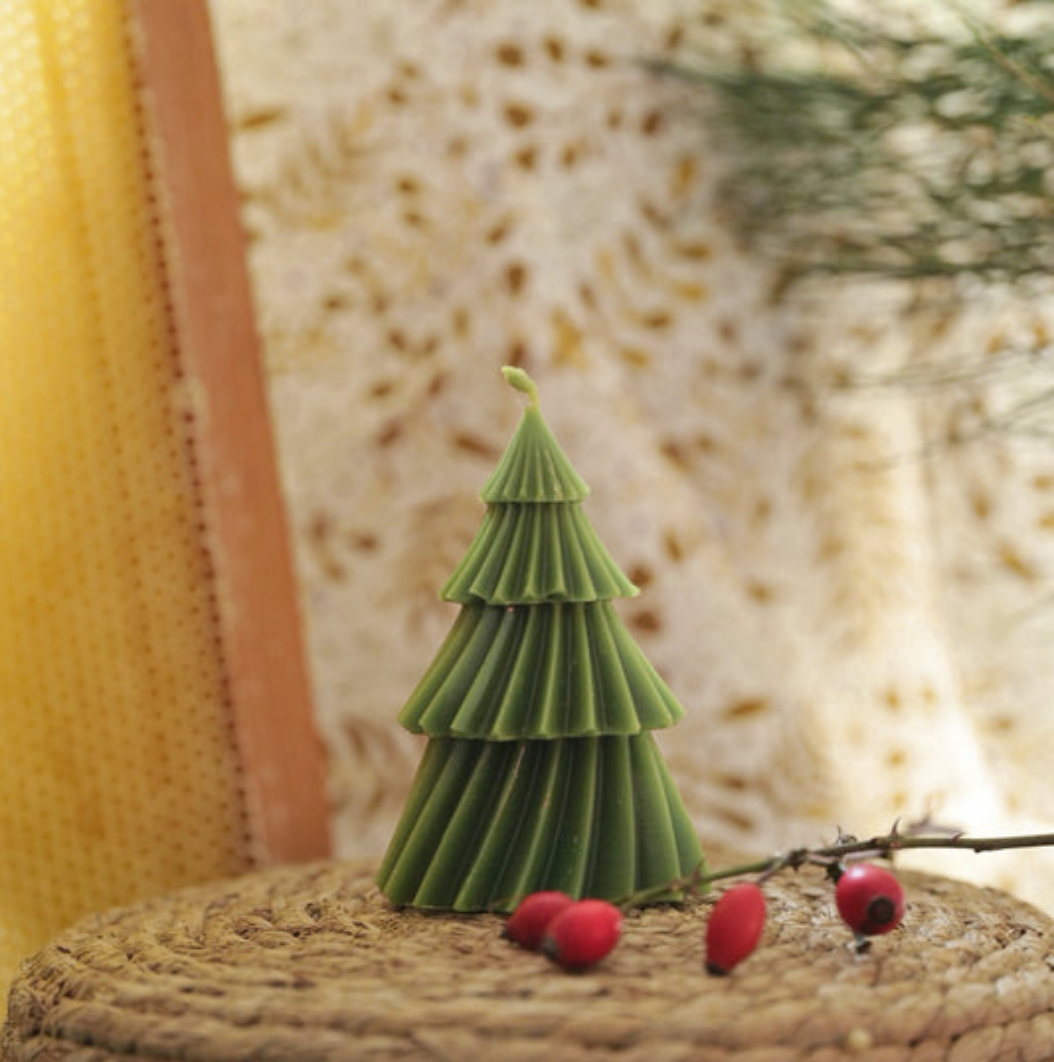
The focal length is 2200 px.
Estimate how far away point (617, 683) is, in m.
0.476
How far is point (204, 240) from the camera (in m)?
0.606
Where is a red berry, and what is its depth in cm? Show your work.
Position in the image: (734, 926)
Endpoints: (714, 972), (752, 883)
Size in the image = sqrt((752 - 714)**2 + (972 - 883)**2) = 97 px
True size ~ 1.9 cm
Distance = focal length * true size / size in the image = 2200 * 1.9 / 97 = 43.1 cm
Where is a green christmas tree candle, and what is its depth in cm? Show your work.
Position in the image: (536, 714)
Endpoints: (532, 382), (536, 888)
Size in the image = sqrt((536 - 532)**2 + (888 - 382)**2) = 506 px
True size ~ 11.0 cm
Distance = focal length * true size / size in the image = 2200 * 11.0 / 506 = 47.8 cm
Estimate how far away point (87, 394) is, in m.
0.583
